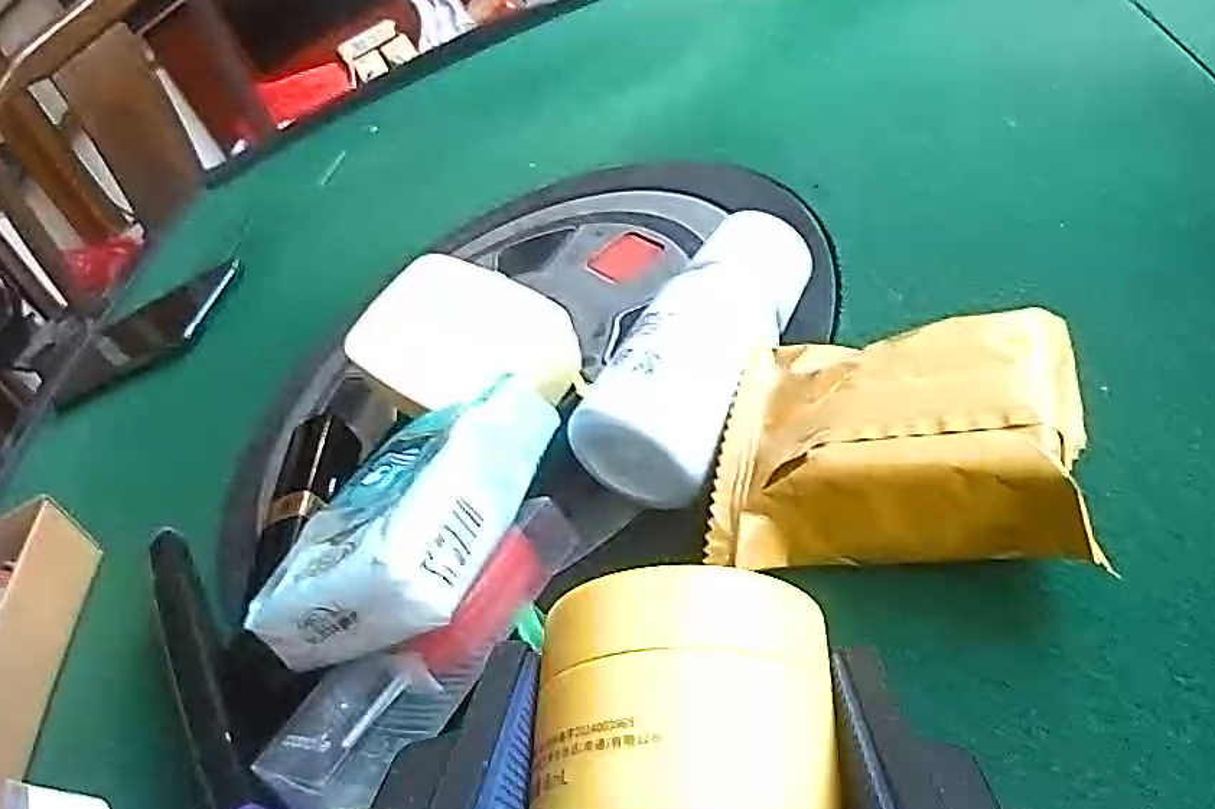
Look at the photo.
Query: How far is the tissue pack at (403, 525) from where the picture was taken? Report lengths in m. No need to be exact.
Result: The camera is 0.16 m from the tissue pack at (403, 525).
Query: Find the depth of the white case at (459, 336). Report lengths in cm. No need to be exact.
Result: Estimated at 24 cm.
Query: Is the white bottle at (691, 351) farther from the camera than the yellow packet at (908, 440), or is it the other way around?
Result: Looks like the white bottle.
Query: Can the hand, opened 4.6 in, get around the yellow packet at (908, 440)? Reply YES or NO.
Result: YES
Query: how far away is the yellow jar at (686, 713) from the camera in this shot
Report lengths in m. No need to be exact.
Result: 0.10 m from the camera.
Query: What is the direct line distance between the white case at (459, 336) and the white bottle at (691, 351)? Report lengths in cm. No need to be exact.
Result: Roughly 7 cm in a straight line.
